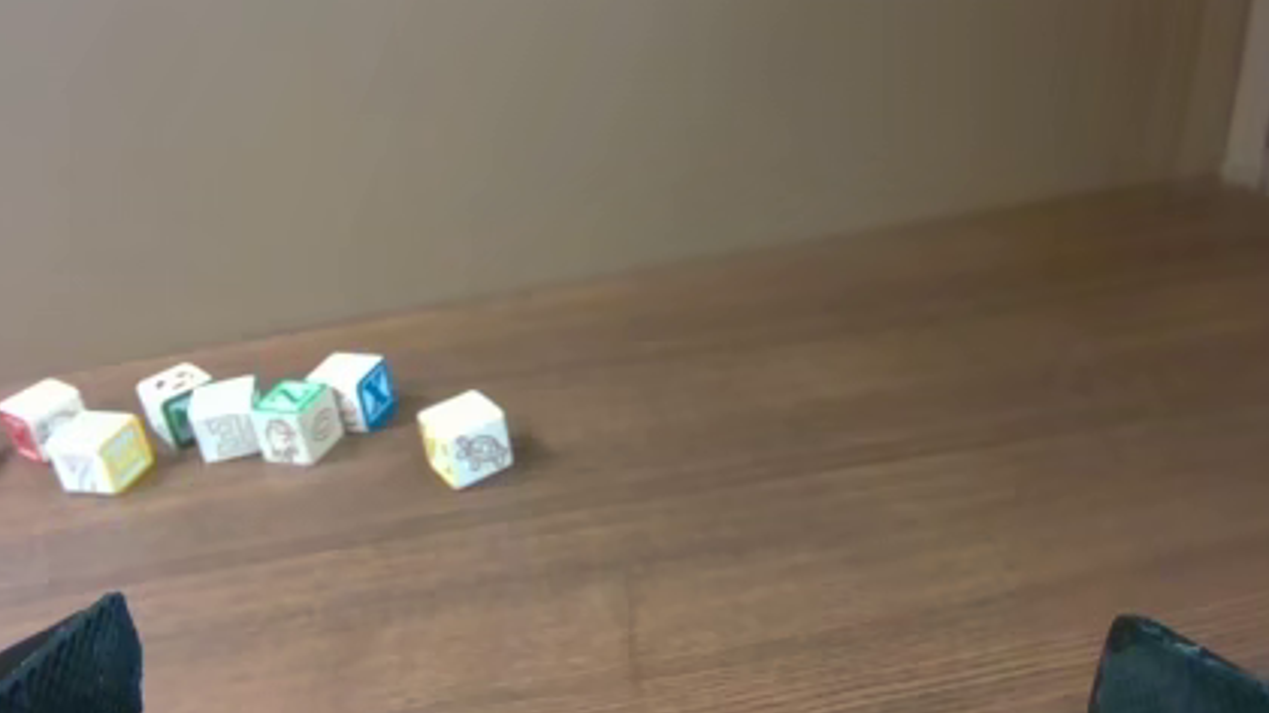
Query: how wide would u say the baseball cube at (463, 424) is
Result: I'd put it at 39 mm.
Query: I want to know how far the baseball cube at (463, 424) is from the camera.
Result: Its depth is about 442 mm.
